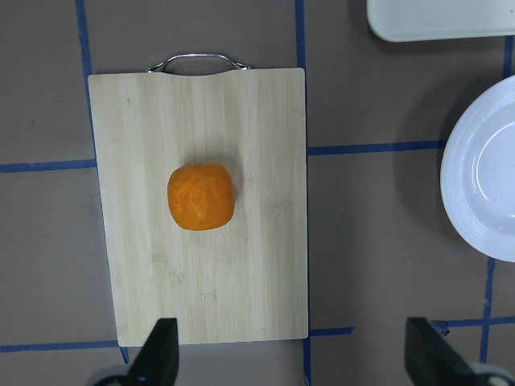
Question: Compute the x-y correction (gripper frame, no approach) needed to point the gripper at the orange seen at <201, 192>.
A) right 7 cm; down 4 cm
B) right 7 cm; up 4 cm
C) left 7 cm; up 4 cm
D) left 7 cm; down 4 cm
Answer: C

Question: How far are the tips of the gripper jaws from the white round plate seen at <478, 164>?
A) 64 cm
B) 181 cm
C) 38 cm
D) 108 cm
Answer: C

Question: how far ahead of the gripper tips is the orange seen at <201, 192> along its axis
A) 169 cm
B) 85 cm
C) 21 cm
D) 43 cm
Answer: C

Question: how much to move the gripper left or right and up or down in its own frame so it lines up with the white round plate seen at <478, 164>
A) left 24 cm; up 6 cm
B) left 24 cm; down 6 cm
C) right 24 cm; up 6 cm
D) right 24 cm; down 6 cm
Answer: C

